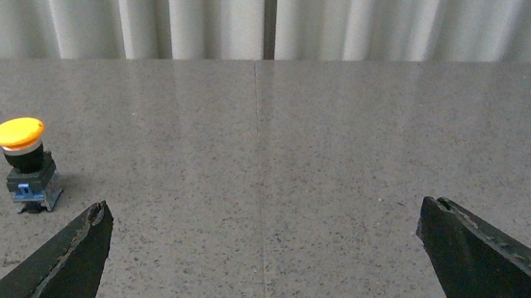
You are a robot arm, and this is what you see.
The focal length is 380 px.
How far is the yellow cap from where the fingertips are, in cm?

25.6

